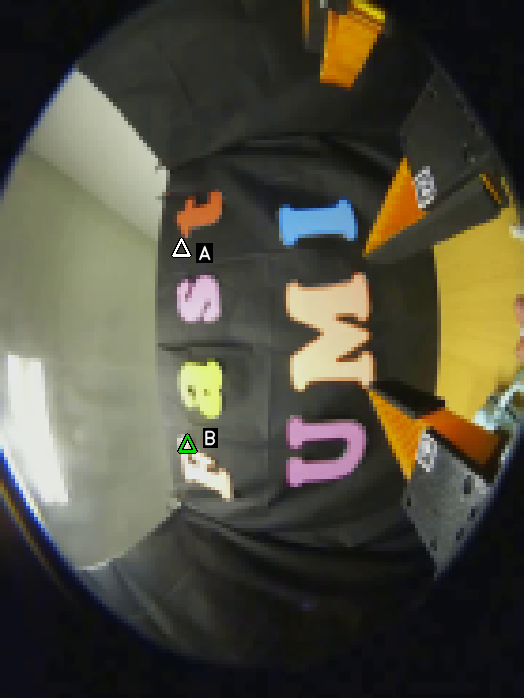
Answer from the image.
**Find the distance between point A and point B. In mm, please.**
About 869 mm

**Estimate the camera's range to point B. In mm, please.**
About 945 mm

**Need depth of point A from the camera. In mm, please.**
About 894 mm

